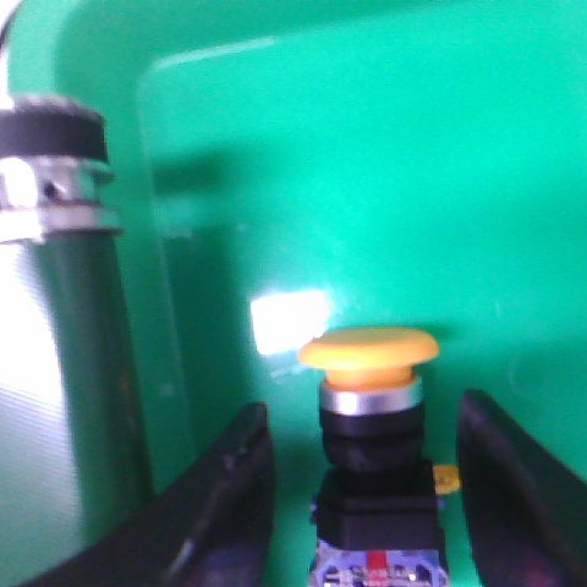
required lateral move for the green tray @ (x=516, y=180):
right
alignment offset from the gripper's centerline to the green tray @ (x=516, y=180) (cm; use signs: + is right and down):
(4.5, -3.4)
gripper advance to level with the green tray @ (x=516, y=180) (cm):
8.7
